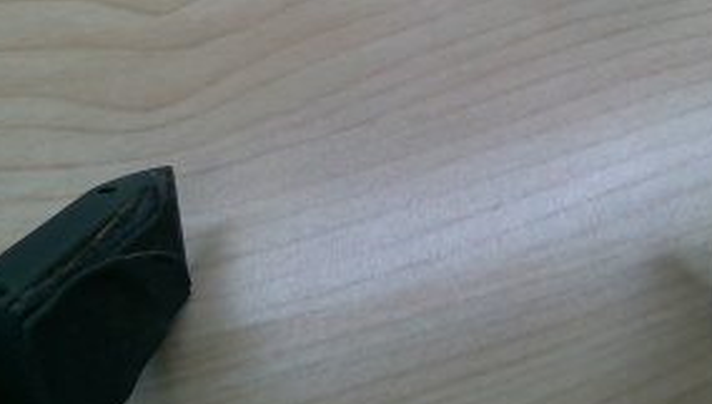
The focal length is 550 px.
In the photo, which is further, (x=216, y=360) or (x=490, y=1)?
(x=490, y=1)

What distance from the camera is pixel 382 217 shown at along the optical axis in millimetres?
102

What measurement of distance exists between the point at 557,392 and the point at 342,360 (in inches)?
1.42

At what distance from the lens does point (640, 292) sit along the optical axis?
9.3 centimetres

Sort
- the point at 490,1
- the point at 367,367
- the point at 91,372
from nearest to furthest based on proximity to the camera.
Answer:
the point at 91,372 < the point at 367,367 < the point at 490,1

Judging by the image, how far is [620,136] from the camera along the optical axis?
0.104 m

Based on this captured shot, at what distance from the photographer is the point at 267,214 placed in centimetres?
10.4

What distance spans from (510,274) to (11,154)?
0.100 metres

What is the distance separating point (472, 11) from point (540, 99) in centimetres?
2.6

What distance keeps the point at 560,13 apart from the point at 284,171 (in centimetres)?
7.0

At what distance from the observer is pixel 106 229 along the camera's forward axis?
71 mm

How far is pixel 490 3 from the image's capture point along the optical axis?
0.118 meters

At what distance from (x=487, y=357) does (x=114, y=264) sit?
5.9 centimetres

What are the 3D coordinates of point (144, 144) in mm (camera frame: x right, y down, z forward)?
(-42, -12, 111)

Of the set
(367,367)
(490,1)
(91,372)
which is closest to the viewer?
(91,372)

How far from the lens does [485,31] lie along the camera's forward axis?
0.379 feet

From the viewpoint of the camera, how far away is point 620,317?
0.092 metres

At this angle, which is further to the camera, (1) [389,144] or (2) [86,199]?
(1) [389,144]

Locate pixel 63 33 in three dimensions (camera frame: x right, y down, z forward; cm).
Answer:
(-6.4, -3.7, 12.3)

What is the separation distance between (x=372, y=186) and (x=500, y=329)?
0.035 meters

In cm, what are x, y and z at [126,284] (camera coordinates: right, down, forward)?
(-2.9, 1.1, 7.3)

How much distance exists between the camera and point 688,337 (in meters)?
0.090

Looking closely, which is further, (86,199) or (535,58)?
(535,58)
